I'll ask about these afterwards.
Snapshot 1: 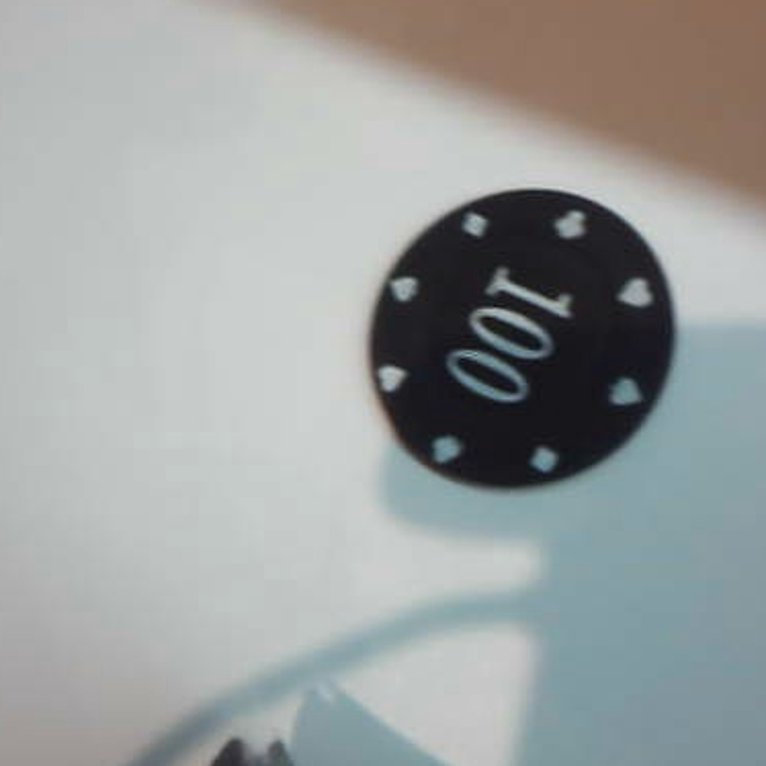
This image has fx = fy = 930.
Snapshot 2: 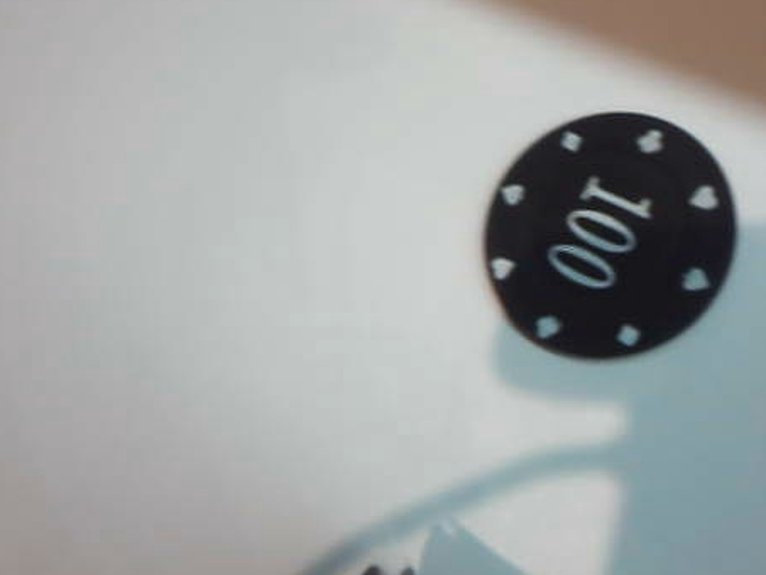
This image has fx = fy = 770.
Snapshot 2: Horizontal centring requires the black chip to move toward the left.
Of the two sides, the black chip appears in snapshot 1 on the right.
